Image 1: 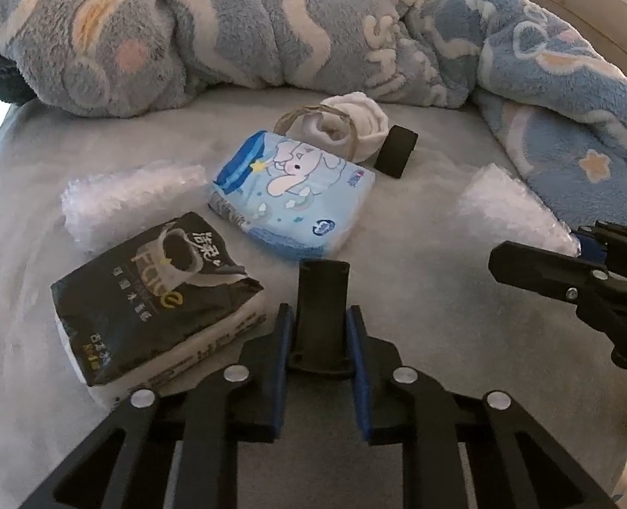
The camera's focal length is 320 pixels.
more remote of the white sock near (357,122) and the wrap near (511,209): the white sock
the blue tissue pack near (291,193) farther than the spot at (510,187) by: 0.038 meters
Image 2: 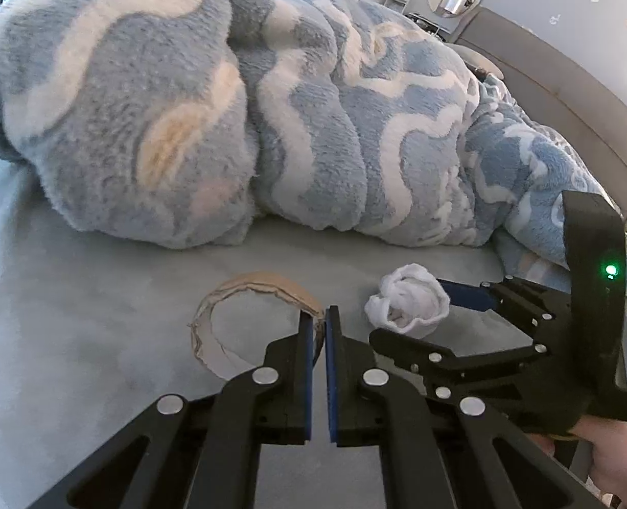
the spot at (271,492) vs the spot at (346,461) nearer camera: the spot at (271,492)
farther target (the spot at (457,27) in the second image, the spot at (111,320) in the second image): the spot at (457,27) in the second image
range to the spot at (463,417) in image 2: 0.063 meters
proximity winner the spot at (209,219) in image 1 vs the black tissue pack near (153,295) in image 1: the black tissue pack near (153,295) in image 1
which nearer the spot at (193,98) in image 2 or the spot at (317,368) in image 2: the spot at (193,98) in image 2
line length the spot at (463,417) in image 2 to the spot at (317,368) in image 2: 0.121 meters
